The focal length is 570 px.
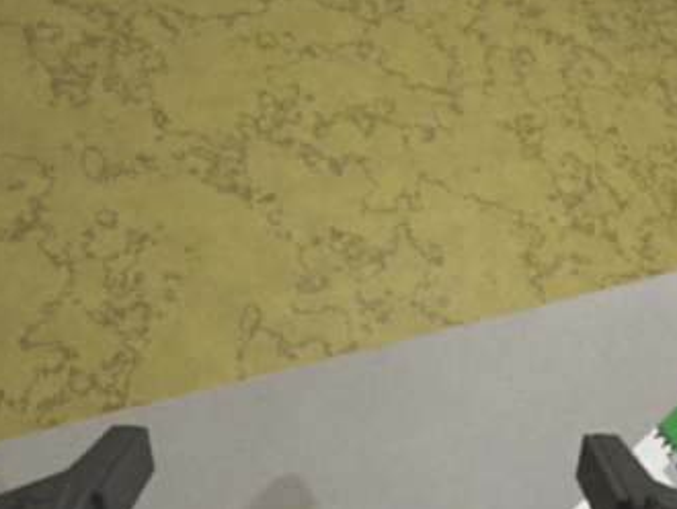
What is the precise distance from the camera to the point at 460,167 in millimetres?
1264

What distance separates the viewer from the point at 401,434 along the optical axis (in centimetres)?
21.5

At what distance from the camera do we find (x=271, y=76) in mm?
1280

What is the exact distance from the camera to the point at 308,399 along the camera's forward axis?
216 mm

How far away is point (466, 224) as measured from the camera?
120.1cm

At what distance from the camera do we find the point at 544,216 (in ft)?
4.086

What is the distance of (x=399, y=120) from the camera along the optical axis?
1290mm

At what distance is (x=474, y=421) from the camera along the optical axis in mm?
222
